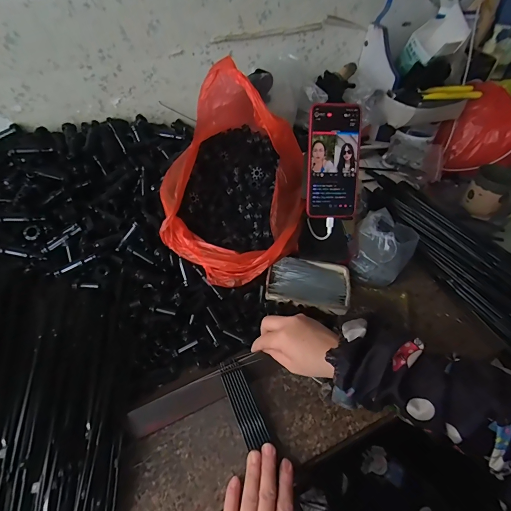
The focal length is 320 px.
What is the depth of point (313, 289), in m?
0.49
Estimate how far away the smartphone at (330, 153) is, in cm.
47.7
